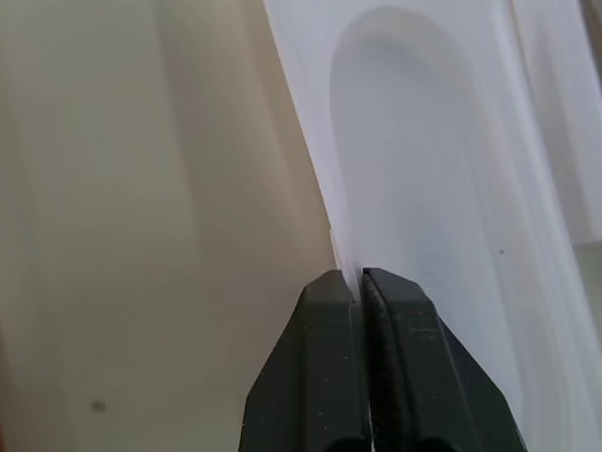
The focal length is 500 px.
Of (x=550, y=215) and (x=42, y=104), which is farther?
(x=550, y=215)

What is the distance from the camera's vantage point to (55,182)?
9.5 cm

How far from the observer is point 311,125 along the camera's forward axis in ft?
0.386

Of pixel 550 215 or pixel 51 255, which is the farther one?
pixel 550 215

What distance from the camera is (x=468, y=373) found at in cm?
6.7

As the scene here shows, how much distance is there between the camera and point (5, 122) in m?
0.094

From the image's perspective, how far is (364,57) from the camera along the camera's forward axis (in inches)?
5.10

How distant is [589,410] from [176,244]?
0.410 ft

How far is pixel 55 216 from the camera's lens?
0.308 feet

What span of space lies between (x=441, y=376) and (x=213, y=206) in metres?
0.063

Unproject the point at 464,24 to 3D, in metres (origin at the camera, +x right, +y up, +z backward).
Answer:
(0.049, 0.061, -0.152)

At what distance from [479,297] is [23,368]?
10.6 cm

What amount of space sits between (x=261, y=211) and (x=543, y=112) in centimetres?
11.5

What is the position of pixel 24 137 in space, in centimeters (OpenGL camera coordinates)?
(-5.2, 1.7, -9.5)

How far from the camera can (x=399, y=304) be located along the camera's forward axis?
0.250ft

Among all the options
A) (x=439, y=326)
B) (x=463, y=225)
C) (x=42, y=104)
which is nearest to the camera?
(x=439, y=326)

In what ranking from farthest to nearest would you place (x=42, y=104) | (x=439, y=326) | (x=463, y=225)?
(x=463, y=225)
(x=42, y=104)
(x=439, y=326)

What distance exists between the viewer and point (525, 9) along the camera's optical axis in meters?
0.177

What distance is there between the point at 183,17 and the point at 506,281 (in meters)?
0.108

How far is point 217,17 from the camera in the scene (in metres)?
0.119

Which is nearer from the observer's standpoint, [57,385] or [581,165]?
[57,385]

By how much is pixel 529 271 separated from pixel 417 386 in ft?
0.317

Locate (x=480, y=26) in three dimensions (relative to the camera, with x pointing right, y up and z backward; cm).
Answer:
(5.6, 6.3, -15.7)
